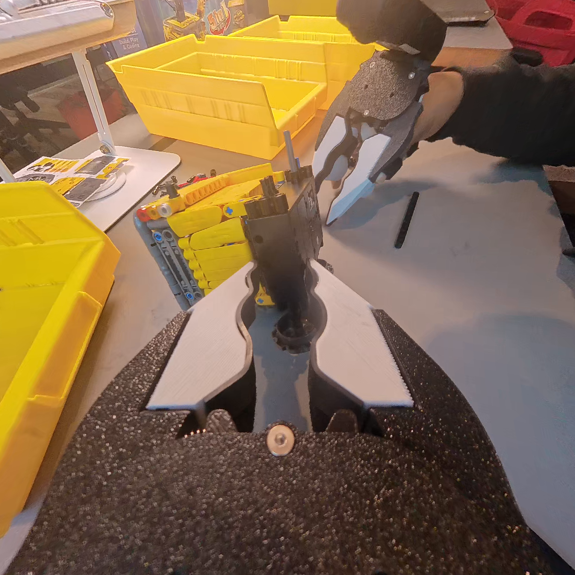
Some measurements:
What's the camera's distance to the spot at (431,53), in inches? 8.5
Which object lies further away from the lens, the spot at (311,427) or the spot at (308,81)? spot at (308,81)
For this image, determine the depth of the spot at (193,494). (Unit: inches) 1.7
Is the spot at (229,521) in front of the spot at (16,334), as seen from the camera? (Y/N) Y
Estimate the real-world distance between the spot at (193,494) and the spot at (16,334). (Unit: inches) 11.3
Range to the spot at (407,132), in inches? 8.9
